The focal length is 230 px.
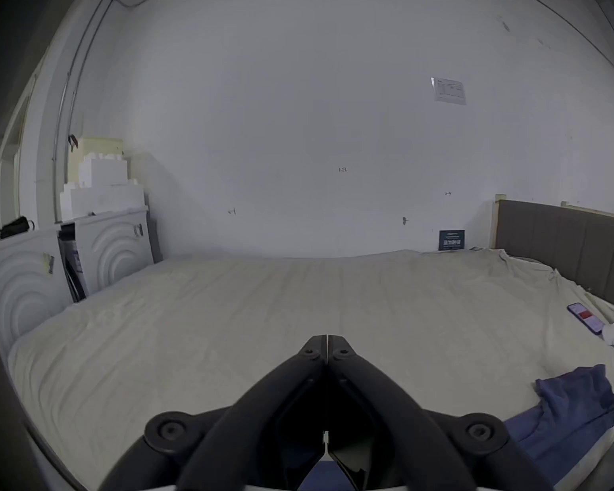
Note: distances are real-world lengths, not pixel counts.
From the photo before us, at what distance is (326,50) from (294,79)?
0.268m

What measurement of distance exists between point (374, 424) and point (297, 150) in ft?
4.040

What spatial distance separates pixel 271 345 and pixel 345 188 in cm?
91.2

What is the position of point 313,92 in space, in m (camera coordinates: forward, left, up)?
(1.051, -0.022, 0.839)

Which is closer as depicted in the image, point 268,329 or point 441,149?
point 268,329

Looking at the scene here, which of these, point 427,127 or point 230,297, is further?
point 427,127

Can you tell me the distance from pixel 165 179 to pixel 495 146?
84.22 inches

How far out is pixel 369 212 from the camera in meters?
1.177

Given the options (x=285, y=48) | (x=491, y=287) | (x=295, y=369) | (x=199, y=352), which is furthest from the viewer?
(x=285, y=48)

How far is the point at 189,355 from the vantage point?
0.437 m

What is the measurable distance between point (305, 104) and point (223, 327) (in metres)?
1.134

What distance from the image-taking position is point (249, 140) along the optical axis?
1.158m

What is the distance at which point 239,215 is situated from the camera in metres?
1.268

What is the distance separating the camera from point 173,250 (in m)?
1.384

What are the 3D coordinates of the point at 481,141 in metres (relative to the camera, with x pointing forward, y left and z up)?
(0.980, -1.039, 0.627)

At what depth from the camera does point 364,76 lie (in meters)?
0.992

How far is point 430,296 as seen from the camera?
25.17 inches

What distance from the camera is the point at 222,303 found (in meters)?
0.689

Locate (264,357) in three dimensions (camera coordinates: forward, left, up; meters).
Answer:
(0.446, 0.094, -0.241)

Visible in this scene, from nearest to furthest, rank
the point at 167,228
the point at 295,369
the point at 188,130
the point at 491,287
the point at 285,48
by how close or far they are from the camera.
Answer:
the point at 295,369
the point at 491,287
the point at 285,48
the point at 188,130
the point at 167,228

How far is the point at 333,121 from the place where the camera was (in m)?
1.082

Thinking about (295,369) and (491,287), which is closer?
(295,369)

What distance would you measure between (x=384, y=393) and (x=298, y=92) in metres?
1.343
